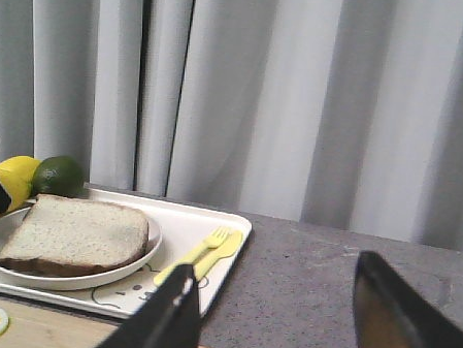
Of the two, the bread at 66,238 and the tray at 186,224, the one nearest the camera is the bread.
